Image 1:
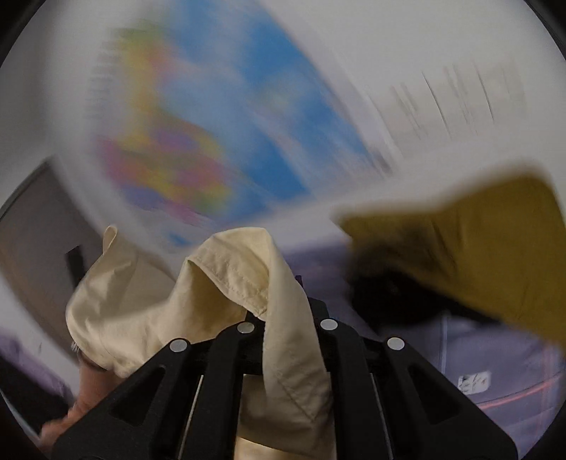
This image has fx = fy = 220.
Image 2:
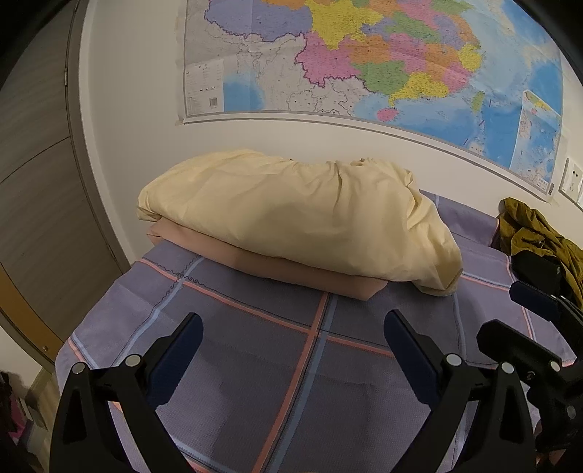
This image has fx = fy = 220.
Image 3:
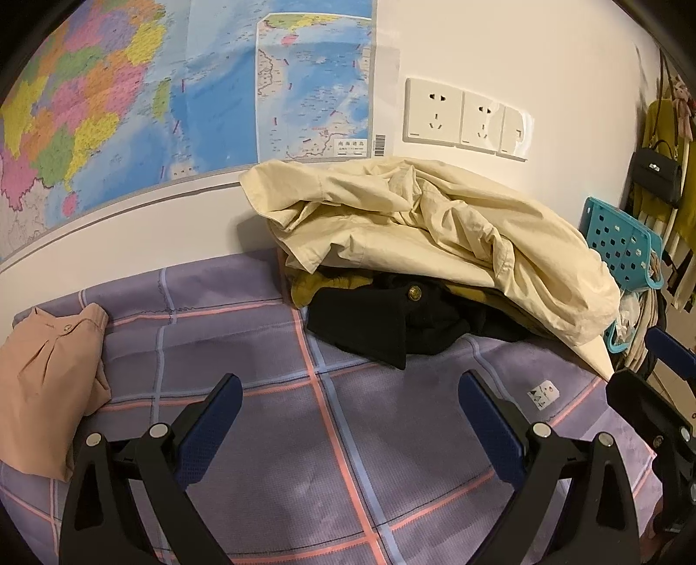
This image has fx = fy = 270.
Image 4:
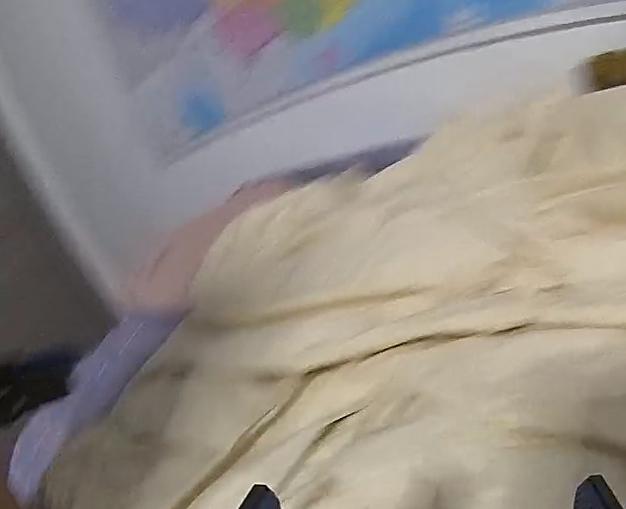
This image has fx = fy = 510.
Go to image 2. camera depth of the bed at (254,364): 176 millimetres
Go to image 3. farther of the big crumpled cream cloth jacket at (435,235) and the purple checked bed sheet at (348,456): The big crumpled cream cloth jacket
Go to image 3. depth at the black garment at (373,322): 261 millimetres
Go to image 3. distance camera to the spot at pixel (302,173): 220 millimetres
